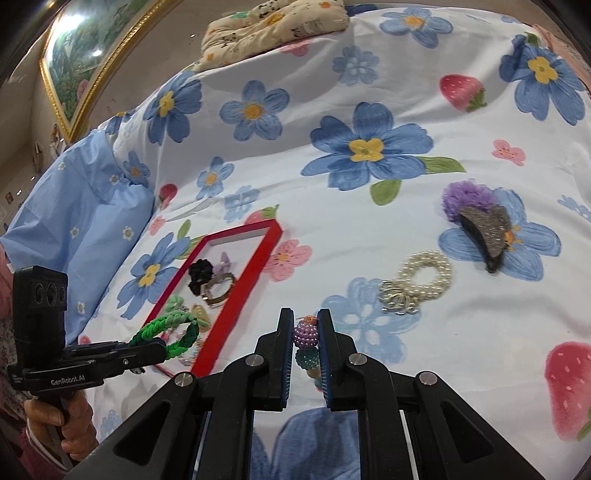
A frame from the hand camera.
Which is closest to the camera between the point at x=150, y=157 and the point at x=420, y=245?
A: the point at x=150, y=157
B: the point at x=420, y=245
B
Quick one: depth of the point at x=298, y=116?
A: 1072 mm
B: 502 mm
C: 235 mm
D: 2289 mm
B
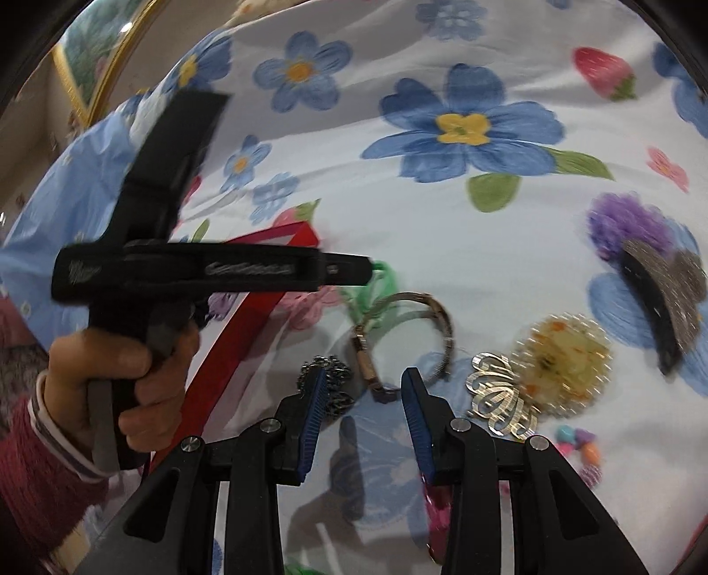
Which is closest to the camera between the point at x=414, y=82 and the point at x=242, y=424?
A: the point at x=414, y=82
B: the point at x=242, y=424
B
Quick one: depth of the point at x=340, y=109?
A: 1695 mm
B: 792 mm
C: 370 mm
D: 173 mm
C
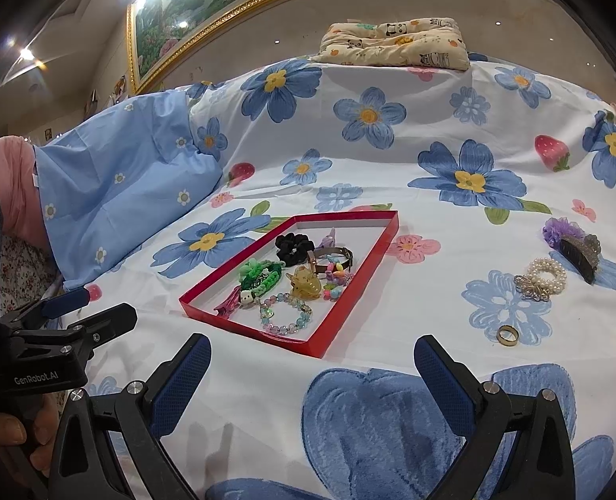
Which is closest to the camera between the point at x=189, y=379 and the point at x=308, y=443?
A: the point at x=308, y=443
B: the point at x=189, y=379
B
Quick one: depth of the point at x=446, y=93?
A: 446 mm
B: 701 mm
A
